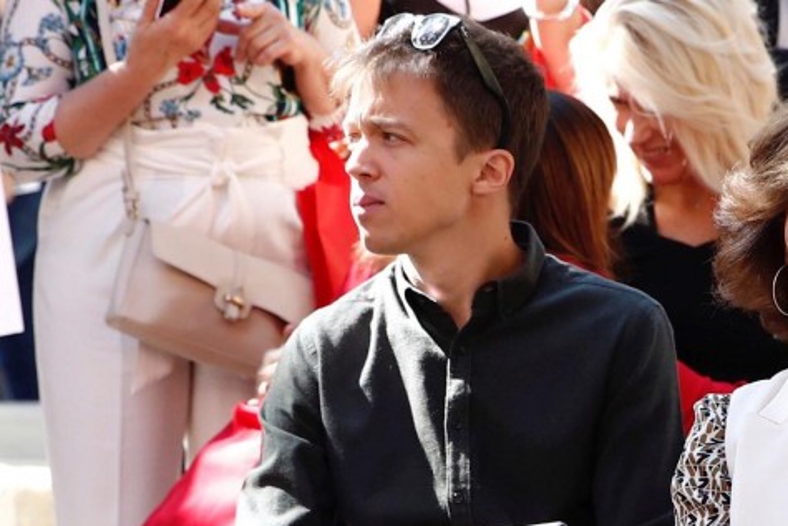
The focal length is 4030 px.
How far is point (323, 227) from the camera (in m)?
8.63
